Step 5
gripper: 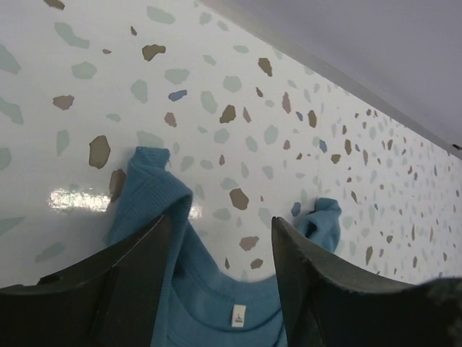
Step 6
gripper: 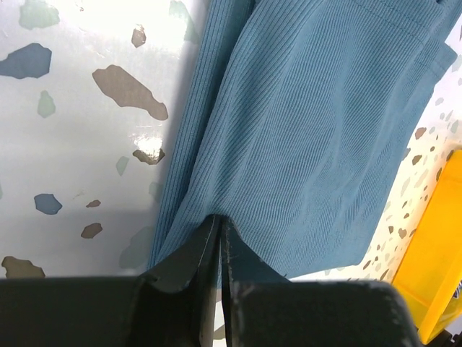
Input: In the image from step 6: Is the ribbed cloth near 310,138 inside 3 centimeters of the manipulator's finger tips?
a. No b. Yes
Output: a
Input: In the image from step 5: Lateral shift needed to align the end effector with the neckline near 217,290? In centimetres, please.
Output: left: 0.5 centimeters
